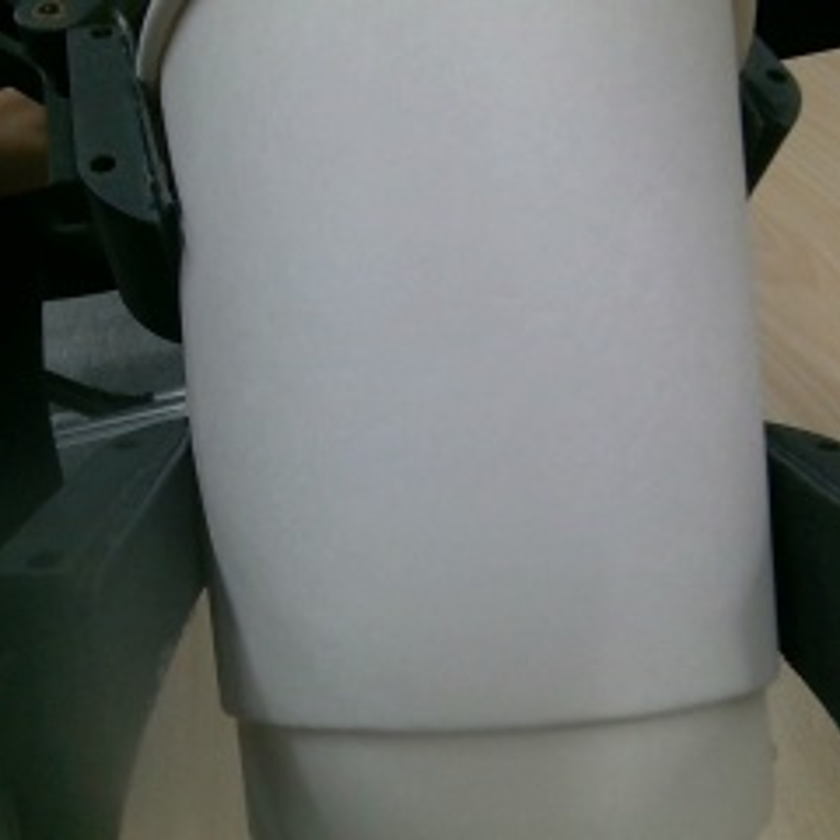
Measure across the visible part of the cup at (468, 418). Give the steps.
Actual size ≈ 5.9 cm
Edges: (194, 430), (757, 407)
Size in pixels = √((757 - 194)² + (430 - 407)²) = 563 px
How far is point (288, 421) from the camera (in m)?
0.071
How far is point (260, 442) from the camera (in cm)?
7.3
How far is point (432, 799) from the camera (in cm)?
6.8
